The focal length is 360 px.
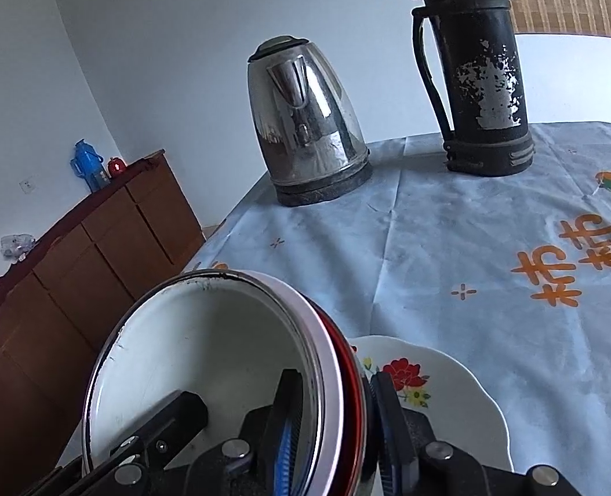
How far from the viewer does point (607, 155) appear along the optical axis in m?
0.39

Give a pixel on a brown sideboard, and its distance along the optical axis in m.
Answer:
(57, 307), 1.499 m

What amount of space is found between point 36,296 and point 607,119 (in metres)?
2.98

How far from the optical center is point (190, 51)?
179.2cm

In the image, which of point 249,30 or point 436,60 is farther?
point 249,30

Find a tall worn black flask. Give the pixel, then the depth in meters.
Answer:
(474,53), 0.350 meters

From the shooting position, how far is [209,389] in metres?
0.15

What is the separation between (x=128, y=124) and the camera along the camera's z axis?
2248 mm

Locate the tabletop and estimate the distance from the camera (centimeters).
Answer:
(590, 354), 18.1 centimeters

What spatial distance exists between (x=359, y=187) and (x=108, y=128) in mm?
2548

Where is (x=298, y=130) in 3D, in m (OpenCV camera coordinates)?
(-0.012, -0.169, 0.491)

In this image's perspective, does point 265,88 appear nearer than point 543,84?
Yes

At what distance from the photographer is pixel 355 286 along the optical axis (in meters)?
0.33

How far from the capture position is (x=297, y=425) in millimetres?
92

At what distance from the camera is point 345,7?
142.1cm

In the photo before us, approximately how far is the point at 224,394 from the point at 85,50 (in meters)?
2.85

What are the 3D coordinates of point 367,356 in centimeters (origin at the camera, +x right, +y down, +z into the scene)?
(3.8, 6.7, 21.2)

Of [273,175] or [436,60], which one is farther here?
[436,60]

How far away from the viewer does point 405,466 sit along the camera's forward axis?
0.07 m

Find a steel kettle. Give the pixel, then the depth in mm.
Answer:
(306, 122), 485 mm

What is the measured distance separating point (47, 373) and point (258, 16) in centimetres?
210.1

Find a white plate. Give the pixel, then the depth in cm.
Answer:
[451, 400], 16.7 cm
